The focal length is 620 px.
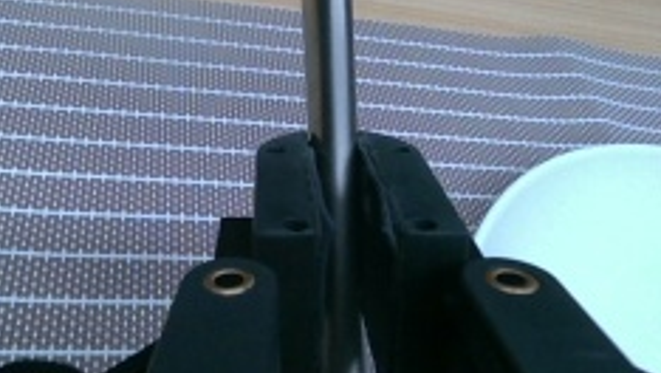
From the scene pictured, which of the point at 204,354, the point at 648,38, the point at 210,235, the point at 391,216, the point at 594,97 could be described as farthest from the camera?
the point at 648,38

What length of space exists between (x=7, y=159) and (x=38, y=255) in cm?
3.3

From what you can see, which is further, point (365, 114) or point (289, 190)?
point (365, 114)

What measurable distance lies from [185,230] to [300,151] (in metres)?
0.072

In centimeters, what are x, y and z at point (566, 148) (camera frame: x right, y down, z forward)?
(8.6, -1.4, 23.3)

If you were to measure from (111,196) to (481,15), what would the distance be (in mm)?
188

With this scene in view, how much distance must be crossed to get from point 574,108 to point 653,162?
1.79 inches

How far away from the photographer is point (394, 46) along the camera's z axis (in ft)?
0.796

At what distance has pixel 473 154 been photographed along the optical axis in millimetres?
217

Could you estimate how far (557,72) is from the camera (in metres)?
0.264

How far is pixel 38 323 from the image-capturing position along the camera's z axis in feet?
0.451

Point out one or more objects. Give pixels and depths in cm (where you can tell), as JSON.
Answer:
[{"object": "placemat", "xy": [97, 122], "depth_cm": 17.8}, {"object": "metal utensil", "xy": [323, 26]}]

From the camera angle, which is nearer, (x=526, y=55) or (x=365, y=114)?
(x=365, y=114)

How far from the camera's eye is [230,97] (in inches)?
7.89

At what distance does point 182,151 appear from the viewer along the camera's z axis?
18.1 cm

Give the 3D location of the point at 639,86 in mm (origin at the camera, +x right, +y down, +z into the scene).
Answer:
(132, -44, 275)

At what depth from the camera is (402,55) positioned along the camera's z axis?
0.790ft

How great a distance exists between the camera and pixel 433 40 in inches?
9.97
